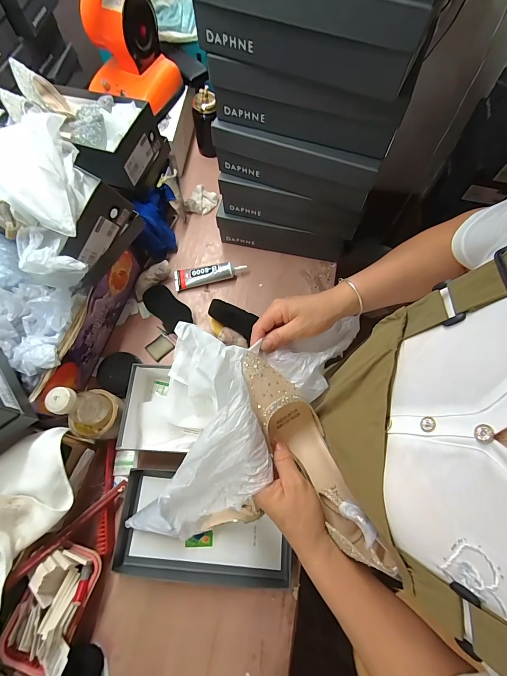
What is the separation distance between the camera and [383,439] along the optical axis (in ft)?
0.899

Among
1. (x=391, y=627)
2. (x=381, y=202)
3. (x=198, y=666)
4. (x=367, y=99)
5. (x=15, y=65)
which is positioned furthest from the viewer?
(x=381, y=202)

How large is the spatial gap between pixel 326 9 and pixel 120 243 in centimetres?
46.9

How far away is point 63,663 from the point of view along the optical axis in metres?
0.445

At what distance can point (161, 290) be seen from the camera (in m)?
0.702

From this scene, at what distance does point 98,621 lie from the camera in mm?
525

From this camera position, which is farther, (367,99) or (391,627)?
(367,99)

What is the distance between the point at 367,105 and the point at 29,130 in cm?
48.1

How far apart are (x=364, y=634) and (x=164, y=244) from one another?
29.31 inches

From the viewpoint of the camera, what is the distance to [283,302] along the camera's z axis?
0.399 meters

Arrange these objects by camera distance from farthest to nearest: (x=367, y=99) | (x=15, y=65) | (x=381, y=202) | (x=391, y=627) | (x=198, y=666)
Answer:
(x=381, y=202) → (x=15, y=65) → (x=198, y=666) → (x=367, y=99) → (x=391, y=627)

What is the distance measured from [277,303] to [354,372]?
128 mm

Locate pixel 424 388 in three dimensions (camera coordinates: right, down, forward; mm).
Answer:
(139, 41, 252)

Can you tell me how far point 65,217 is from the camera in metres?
0.462

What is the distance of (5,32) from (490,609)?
126.7 cm

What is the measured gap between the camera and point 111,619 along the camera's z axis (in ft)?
1.701

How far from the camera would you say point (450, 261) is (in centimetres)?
37.2

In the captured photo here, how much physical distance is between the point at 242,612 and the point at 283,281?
649 millimetres

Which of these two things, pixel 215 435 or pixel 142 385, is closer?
pixel 215 435

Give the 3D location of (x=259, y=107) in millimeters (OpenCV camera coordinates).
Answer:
(10, -367, 493)

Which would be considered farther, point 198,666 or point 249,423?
point 198,666

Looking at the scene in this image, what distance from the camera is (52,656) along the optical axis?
45.7cm

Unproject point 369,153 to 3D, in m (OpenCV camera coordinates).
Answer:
(0.187, -0.297, 0.497)
